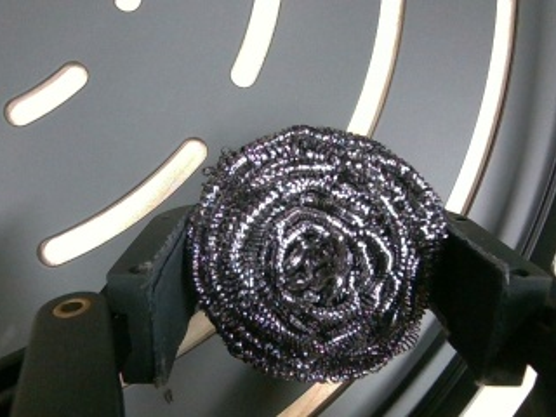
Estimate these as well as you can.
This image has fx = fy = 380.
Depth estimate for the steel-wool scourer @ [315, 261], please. The z-distance from the camera to the steel-wool scourer @ [315, 261] is 77 millimetres.
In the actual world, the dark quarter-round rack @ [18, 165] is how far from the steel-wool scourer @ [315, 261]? The actual distance between the dark quarter-round rack @ [18, 165] and the steel-wool scourer @ [315, 261] is close to 91 millimetres.
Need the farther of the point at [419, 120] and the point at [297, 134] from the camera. When the point at [419, 120] and the point at [297, 134] are compared by camera distance, the farther is the point at [419, 120].
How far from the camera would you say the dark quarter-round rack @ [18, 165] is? The z-distance from the camera to the dark quarter-round rack @ [18, 165] is 108 millimetres.
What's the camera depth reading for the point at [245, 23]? The estimated depth of the point at [245, 23] from the camera is 117 millimetres.
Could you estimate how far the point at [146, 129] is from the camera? The depth of the point at [146, 129] is 113 millimetres.
